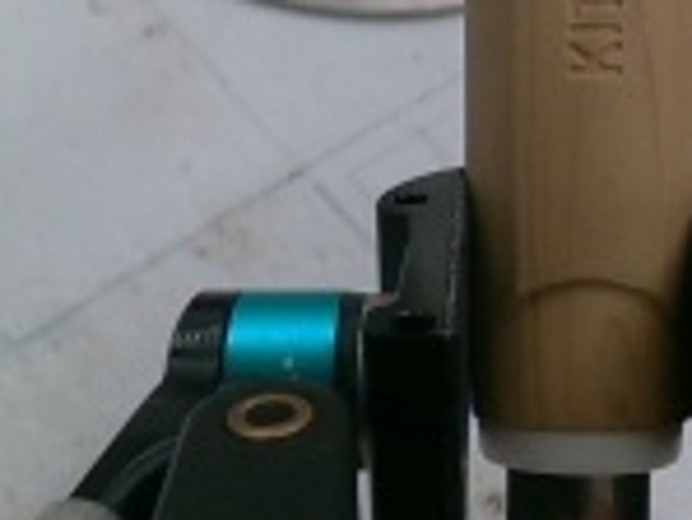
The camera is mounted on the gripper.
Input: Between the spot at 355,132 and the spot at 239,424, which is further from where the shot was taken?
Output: spot at 355,132
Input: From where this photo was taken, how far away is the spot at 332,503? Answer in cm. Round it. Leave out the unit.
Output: 6
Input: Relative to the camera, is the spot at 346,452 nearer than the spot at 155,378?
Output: yes
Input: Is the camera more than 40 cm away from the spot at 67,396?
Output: no
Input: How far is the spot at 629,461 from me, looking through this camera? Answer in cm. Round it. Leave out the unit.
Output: 9
